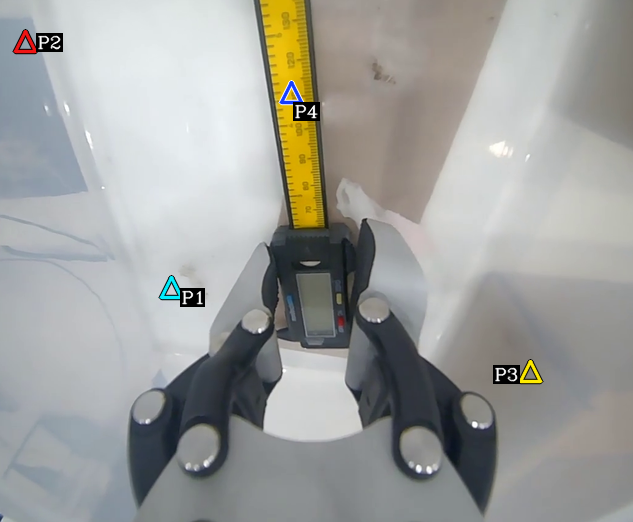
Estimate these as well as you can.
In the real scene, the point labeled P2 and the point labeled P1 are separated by 11 cm, point to point.
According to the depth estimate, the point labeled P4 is 9 cm from the camera.
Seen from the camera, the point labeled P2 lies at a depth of 9 cm.
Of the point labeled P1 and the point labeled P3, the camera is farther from the point labeled P1.
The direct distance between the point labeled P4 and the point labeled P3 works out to 12 cm.
